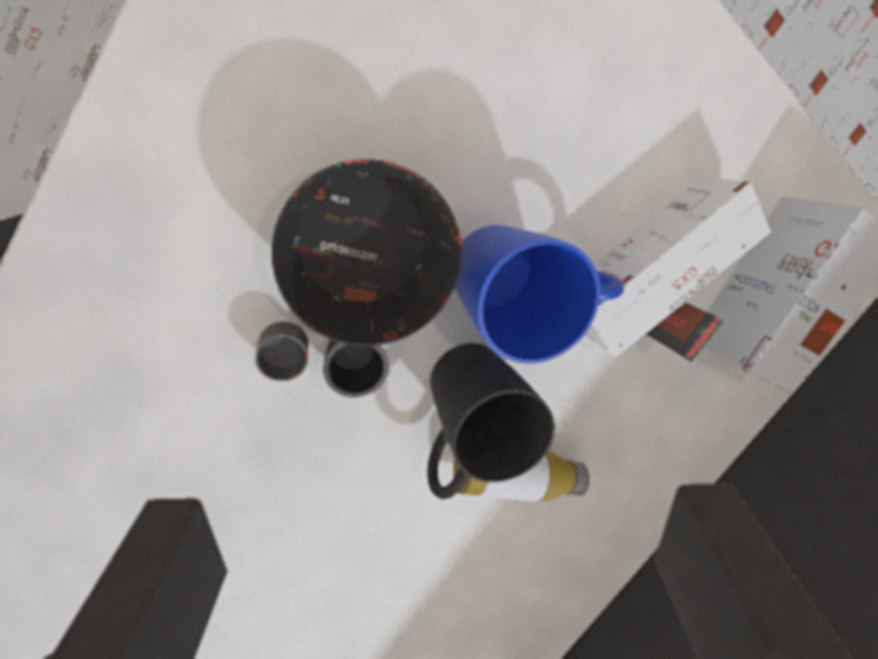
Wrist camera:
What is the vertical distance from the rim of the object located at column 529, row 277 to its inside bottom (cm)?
8.5 cm
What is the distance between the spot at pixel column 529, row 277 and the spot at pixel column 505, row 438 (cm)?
12.5 cm
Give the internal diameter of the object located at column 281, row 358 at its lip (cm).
3.2 cm
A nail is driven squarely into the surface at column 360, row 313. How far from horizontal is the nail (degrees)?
18 degrees
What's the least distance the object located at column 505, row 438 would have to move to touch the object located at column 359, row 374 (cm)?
4.0 cm
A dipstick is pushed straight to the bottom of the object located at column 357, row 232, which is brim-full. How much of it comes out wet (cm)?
5.1 cm
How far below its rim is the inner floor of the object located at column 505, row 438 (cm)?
8.4 cm
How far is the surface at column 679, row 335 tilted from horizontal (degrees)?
90 degrees
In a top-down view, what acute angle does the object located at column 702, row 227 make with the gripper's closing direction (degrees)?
37 degrees
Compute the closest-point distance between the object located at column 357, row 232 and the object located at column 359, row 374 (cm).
0.8 cm
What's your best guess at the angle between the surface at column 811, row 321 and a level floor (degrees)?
0 degrees
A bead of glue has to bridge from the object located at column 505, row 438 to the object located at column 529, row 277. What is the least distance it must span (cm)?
1.8 cm
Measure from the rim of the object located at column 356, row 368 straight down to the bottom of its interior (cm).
3.2 cm
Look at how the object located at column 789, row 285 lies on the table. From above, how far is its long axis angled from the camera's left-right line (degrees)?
63 degrees
